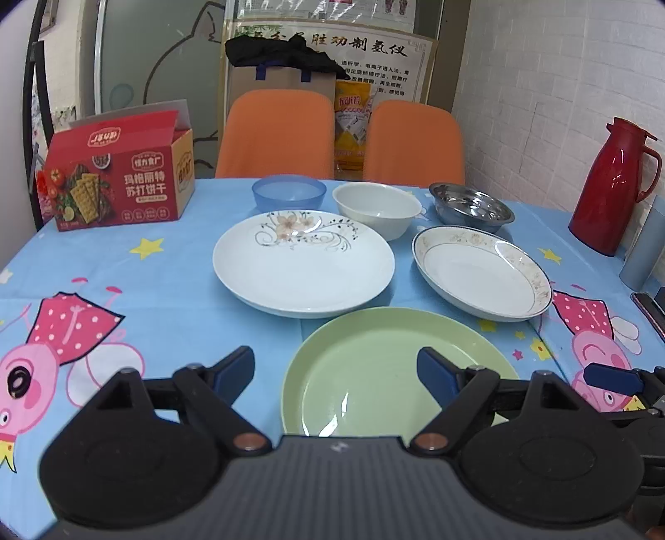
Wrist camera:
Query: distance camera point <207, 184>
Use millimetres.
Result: 500
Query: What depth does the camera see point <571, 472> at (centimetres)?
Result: 4.0
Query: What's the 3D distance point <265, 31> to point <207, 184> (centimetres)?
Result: 104.9
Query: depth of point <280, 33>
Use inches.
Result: 40.5
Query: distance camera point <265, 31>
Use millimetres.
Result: 1012
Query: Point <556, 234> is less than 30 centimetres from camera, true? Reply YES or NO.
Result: NO.
